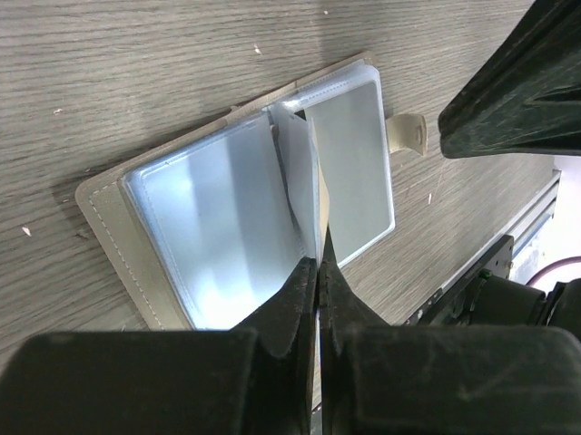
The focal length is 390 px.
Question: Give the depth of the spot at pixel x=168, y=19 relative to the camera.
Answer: Approximately 13.5 centimetres

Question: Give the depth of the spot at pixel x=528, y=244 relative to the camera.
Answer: Approximately 50.9 centimetres

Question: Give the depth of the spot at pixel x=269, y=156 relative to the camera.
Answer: Approximately 16.2 centimetres

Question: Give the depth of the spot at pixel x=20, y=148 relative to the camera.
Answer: Approximately 11.7 centimetres

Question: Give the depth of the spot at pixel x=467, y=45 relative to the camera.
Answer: Approximately 27.7 centimetres

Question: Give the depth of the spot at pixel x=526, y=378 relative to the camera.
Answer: Approximately 2.9 centimetres

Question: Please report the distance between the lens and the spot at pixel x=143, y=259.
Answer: Approximately 14.9 centimetres

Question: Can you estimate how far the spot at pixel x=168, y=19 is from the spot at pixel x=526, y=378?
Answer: Approximately 14.5 centimetres

